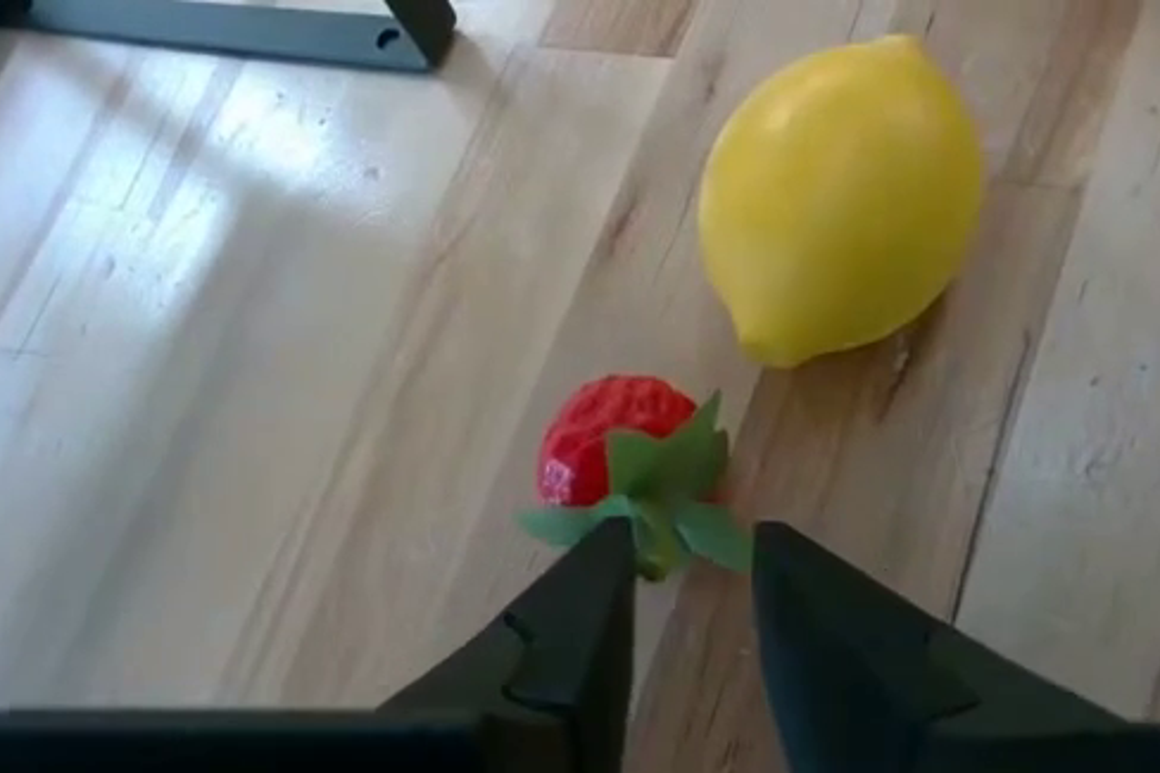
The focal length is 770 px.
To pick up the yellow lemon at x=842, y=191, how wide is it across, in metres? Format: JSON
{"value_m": 0.045}
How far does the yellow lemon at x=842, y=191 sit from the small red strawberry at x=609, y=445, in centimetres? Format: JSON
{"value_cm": 5.1}
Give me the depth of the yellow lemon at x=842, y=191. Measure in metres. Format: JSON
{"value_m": 0.114}
